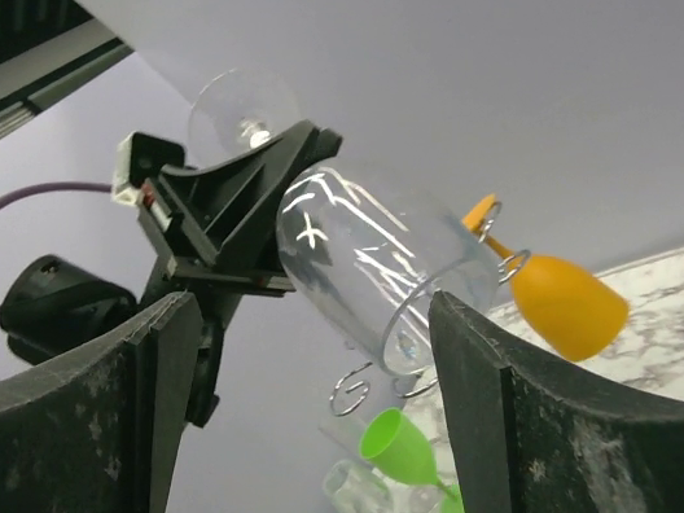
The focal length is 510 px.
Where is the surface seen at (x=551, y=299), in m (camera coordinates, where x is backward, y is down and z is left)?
(-0.475, 0.040, -0.194)

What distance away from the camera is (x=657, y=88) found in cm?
65.0

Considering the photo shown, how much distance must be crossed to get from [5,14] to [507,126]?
2.815m

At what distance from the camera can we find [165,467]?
0.120 meters

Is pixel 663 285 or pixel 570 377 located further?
pixel 663 285

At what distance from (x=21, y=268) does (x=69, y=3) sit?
2.700 metres

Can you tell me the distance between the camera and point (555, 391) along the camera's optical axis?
0.075 m

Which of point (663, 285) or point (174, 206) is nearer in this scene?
point (174, 206)

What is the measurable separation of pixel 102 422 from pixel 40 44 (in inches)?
139.41

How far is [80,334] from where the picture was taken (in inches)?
12.09

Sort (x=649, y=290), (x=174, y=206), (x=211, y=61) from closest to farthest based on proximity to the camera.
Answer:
(x=174, y=206) < (x=649, y=290) < (x=211, y=61)

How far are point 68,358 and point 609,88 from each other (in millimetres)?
754

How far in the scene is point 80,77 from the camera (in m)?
2.962

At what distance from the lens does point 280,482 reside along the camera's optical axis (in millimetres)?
940

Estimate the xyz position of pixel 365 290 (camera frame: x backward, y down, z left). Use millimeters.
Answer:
(-195, 13, -9)

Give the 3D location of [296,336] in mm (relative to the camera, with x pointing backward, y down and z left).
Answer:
(-1054, 164, 95)

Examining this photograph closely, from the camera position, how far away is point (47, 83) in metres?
2.848

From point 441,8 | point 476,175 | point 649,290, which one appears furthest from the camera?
point 476,175

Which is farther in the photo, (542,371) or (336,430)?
(336,430)

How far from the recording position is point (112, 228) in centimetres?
92.9

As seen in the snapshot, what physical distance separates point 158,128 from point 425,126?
560 mm

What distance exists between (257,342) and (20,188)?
1.675 feet

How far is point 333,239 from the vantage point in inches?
8.15
